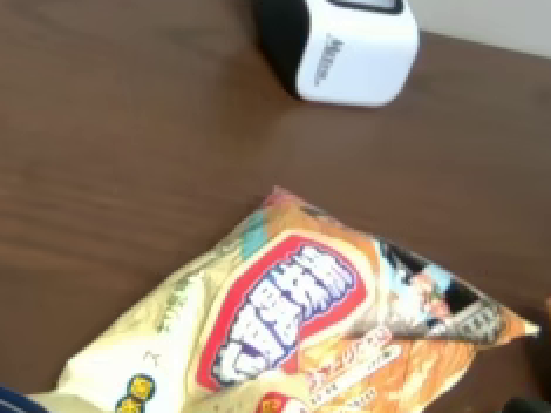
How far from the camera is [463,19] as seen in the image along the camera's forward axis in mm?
714

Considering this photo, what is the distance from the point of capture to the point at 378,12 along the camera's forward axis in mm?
522

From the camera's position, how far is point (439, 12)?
702mm

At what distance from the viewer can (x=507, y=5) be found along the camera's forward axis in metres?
0.716

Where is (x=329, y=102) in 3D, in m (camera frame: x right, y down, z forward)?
(0.034, -0.071, 0.534)

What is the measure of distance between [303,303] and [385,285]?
0.043m

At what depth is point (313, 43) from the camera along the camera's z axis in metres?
0.498

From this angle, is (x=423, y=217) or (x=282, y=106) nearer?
(x=423, y=217)

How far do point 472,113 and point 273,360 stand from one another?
1.261ft

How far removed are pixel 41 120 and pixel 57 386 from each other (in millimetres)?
175

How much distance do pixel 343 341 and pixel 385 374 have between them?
0.85 inches

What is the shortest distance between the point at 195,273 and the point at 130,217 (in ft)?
0.267

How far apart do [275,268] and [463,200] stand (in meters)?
0.238

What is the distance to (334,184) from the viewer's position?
0.465 metres

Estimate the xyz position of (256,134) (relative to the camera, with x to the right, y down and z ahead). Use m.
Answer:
(-0.013, -0.044, 0.473)

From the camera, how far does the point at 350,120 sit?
53.2cm

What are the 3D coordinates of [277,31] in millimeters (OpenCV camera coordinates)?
(0, -122, 539)

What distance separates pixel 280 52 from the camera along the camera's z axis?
535mm

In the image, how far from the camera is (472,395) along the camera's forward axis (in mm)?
374
